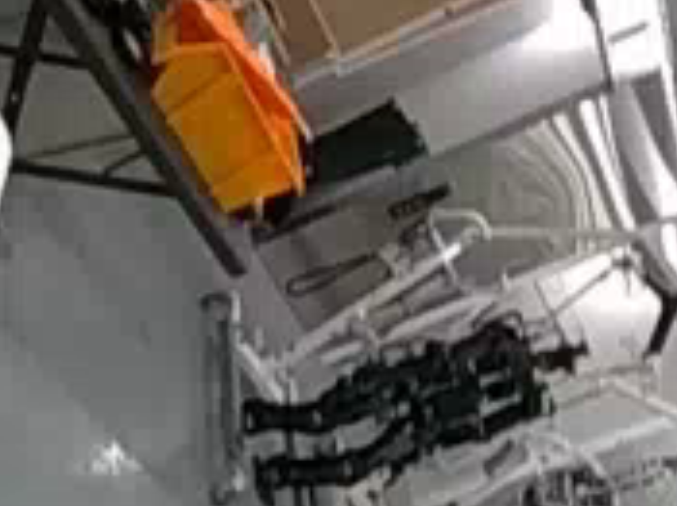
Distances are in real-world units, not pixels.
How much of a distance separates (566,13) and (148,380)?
10.520ft

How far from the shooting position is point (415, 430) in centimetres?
326.2

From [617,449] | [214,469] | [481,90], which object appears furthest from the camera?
[617,449]

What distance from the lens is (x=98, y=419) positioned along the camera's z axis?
236.2 cm

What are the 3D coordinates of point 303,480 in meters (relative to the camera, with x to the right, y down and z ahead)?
(-0.145, 0.913, 3.302)

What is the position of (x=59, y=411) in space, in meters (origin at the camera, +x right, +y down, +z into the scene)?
(-0.756, 0.430, 2.183)

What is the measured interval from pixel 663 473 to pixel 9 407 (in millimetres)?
3049

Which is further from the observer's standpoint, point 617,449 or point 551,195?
point 617,449

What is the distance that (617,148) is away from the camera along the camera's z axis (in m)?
5.200

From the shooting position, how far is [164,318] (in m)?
3.162

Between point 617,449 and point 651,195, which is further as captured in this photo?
point 617,449

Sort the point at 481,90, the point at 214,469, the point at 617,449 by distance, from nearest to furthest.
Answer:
1. the point at 214,469
2. the point at 481,90
3. the point at 617,449

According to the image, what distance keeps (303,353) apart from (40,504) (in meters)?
1.968

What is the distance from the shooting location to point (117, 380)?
2.570m

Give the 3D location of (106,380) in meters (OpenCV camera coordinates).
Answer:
(-0.714, 0.392, 2.494)

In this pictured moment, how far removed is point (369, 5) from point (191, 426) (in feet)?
6.419

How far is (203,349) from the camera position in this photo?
134.37 inches

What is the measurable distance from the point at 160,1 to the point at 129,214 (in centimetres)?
169.7

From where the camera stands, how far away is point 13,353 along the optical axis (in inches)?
81.80

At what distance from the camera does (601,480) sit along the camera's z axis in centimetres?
391.6

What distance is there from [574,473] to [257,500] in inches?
61.99

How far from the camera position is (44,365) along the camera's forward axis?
2204mm
